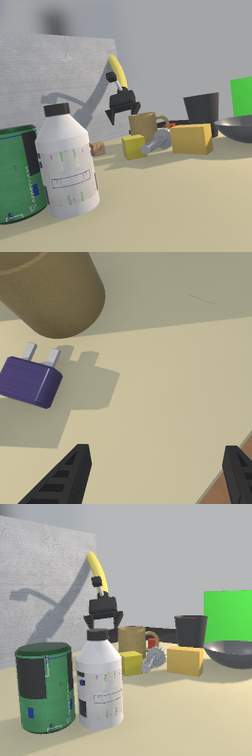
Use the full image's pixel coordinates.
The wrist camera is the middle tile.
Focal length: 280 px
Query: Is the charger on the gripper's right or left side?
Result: left
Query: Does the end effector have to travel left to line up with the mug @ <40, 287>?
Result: yes
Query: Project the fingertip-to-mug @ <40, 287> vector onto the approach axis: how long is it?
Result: 0.078 metres
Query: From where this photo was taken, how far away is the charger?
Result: 0.204 metres
